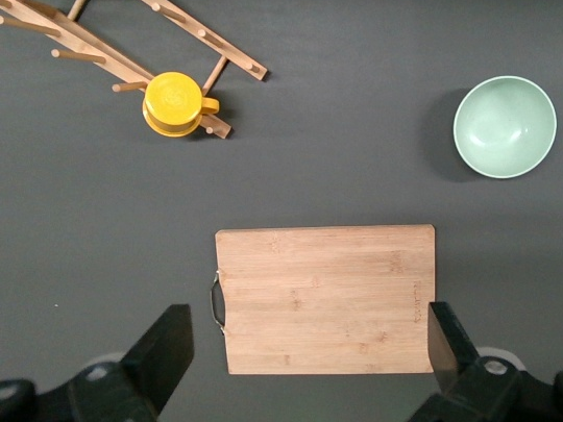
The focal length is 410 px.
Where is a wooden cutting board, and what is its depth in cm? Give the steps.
Location: (323, 299)
Opposite edges: (225, 302), (434, 298)
Apparent span = √((434 − 225)² + (302 − 298)²) = 209 px
True span ≈ 32.3 cm
Distance = focal length × true span / apparent span = 410 × 32.3 / 209 = 63.4 cm
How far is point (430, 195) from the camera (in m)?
0.605
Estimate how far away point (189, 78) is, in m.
0.501
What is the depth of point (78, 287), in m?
0.652
